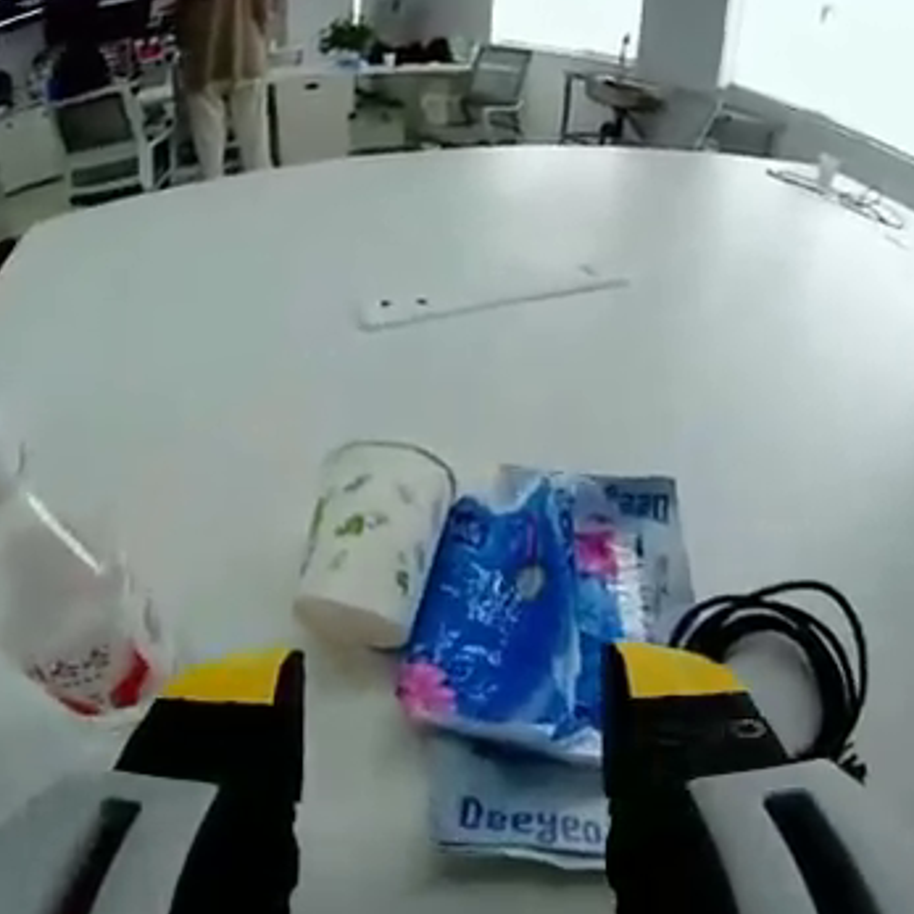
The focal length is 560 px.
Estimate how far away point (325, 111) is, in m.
2.703
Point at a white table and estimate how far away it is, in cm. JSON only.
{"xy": [649, 333], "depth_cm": 47.6}
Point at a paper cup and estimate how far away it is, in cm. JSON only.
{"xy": [367, 543], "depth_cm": 21.8}
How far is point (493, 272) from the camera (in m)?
0.552
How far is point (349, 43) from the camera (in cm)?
293.2
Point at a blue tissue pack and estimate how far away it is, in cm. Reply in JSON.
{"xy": [517, 601], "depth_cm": 23.6}
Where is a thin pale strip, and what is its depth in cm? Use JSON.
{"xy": [485, 296], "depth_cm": 51.0}
